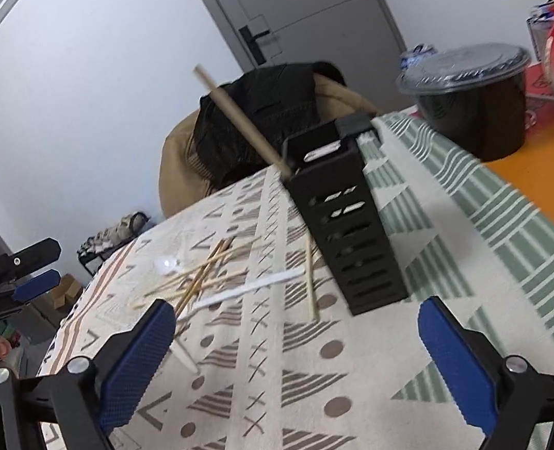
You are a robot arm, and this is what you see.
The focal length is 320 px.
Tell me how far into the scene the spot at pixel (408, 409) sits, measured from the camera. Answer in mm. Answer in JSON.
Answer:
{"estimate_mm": 148}
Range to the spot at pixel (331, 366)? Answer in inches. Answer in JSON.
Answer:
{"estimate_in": 7.9}
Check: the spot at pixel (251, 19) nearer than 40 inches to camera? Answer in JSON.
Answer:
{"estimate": false}
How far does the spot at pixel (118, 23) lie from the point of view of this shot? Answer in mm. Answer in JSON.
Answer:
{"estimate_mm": 1393}
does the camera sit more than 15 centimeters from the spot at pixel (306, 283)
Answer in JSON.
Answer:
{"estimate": true}
